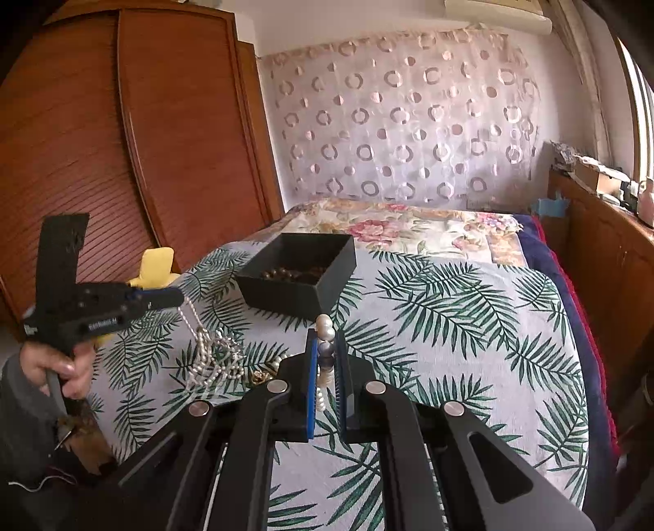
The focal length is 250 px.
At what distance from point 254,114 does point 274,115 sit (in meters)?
0.233

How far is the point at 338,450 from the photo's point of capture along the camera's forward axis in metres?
0.172

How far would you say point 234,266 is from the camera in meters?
0.473

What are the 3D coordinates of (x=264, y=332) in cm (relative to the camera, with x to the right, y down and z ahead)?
(-7.8, 7.3, 30.7)

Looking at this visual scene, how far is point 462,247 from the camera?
0.945m

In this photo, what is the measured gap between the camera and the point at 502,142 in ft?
4.550

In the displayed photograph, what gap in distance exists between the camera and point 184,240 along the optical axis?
0.989 metres

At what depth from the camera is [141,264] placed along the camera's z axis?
0.592 m

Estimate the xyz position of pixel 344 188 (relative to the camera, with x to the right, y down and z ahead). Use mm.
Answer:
(169, -795, 2208)

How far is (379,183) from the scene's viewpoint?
6.749 ft

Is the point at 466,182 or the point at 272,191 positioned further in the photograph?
the point at 272,191

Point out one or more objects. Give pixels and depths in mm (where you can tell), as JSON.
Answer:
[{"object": "pearl necklace", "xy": [325, 331]}, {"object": "palm-leaf print cover", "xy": [469, 326], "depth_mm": 252}, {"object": "circle-patterned curtain", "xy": [408, 122], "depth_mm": 1653}, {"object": "wooden wardrobe", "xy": [122, 143]}, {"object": "floral quilt", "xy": [388, 228], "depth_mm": 1191}]

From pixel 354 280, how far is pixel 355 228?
2.954 ft

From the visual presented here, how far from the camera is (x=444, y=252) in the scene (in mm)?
932

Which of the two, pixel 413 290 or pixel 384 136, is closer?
pixel 413 290

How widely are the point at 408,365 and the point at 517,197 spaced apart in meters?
2.107

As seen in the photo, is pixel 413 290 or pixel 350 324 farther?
pixel 413 290

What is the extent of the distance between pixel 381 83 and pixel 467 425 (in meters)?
2.197
